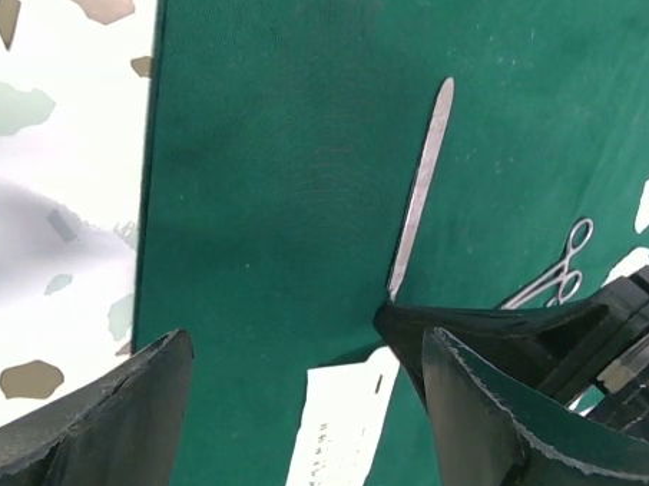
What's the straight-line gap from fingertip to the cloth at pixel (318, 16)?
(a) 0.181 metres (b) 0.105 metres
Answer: (b) 0.105 metres
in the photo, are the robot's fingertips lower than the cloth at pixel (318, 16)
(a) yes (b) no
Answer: (a) yes
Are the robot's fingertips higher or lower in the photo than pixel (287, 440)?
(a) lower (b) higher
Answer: (b) higher
